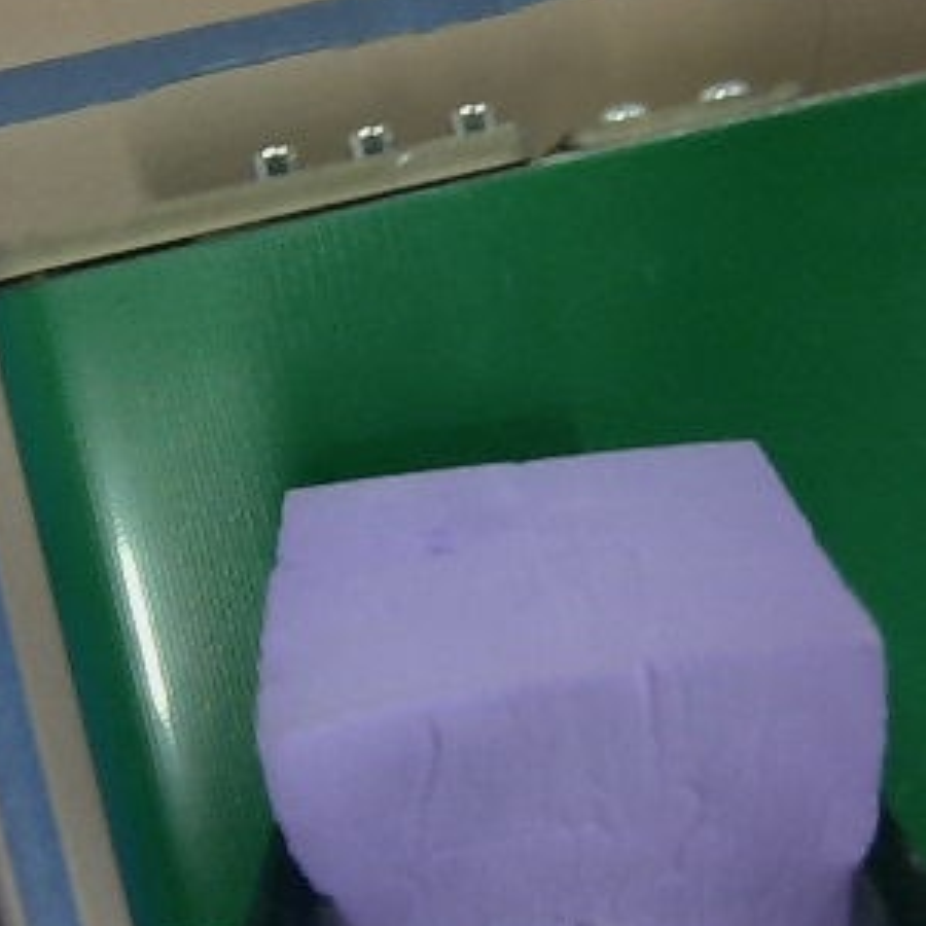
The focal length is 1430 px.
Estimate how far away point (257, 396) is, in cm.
19.4
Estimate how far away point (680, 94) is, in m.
0.262
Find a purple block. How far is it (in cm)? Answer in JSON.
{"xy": [569, 696], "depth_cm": 13.4}
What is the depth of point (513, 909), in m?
0.137
